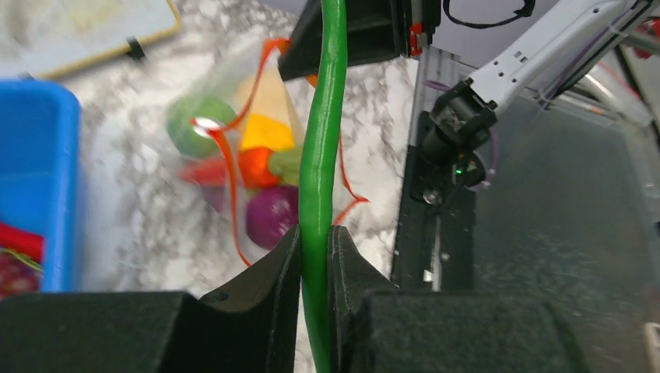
| depth to the surface at column 31, row 182 | 405 mm |
| depth of the surface at column 157, row 169 | 456 mm |
| the surface at column 405, row 80 depth estimate | 682 mm |
